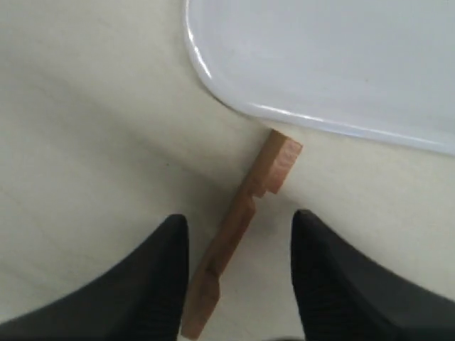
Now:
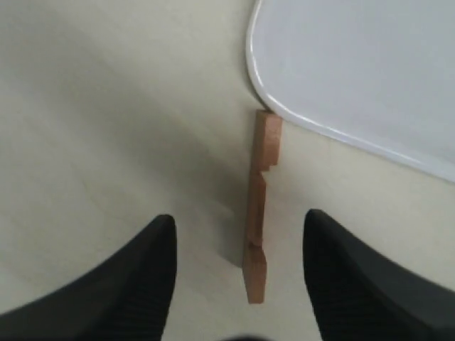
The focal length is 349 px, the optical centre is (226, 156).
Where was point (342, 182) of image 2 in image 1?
[327, 177]
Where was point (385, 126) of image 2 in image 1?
[365, 103]
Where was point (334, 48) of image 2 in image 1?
[289, 25]
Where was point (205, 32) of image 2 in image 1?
[140, 30]
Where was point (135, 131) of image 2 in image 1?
[79, 152]
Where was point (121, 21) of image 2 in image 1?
[44, 33]
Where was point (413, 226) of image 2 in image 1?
[421, 215]
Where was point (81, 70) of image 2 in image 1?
[9, 94]
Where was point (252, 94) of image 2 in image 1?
[205, 91]
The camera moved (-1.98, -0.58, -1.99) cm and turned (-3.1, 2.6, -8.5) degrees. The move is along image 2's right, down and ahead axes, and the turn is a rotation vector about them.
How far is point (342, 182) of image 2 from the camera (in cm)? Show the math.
Match in image 1: (327, 177)
Lens distortion: small
With the camera's turn undone = (327, 177) rotated by (3.1, -2.6, 8.5) degrees = (307, 171)
Shift in x = 307 - 342 = -35 px
Pixels from centre = 307 - 226 = 81 px
Depth = (focal length × move right - pixels from centre × move ahead) / shift = (349 × (-1.98) - 81 × (-1.99)) / (-35) = (-691.02 - (-161.19)) / (-35) = -529.83 / (-35) = 15.1 cm
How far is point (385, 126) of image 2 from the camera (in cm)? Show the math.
Match in image 1: (365, 103)
Lens distortion: small
With the camera's turn undone = (365, 103) rotated by (3.1, -2.6, 8.5) degrees = (356, 105)
Shift in x = 356 - 385 = -29 px
Pixels from centre = 356 - 226 = 130 px
Depth = (focal length × move right - pixels from centre × move ahead) / shift = (349 × (-1.98) - 130 × (-1.99)) / (-29) = (-691.02 - (-258.7)) / (-29) = -432.32 / (-29) = 14.9 cm
